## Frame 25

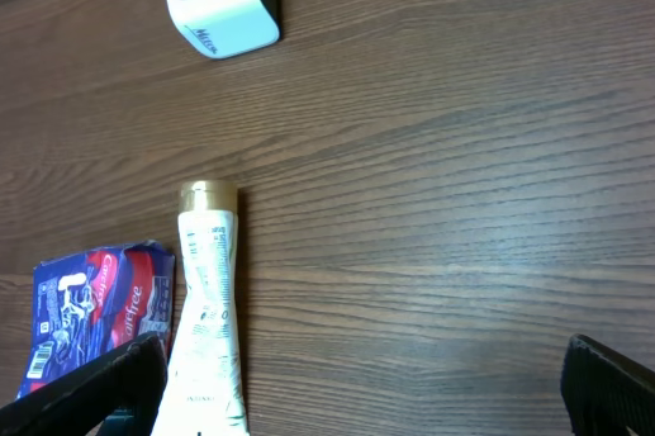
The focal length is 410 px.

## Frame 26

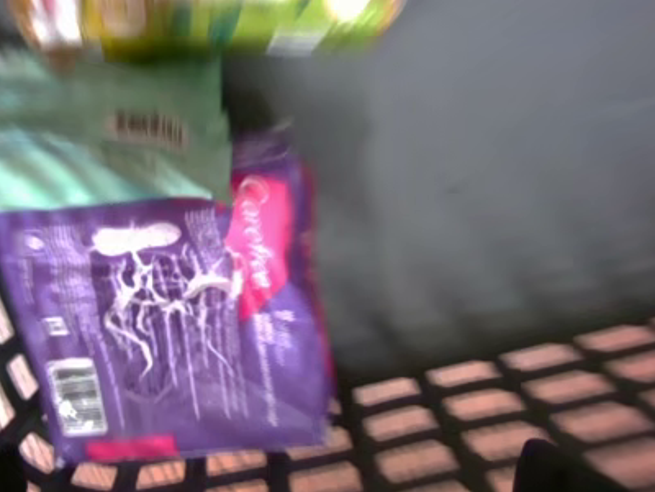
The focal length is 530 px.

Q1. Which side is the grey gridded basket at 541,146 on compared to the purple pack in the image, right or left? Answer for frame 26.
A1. right

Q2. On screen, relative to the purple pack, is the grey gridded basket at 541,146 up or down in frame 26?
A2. up

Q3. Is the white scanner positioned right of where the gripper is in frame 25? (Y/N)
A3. N

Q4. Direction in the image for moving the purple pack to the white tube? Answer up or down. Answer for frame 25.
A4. down

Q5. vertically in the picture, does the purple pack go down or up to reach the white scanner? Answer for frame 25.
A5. up

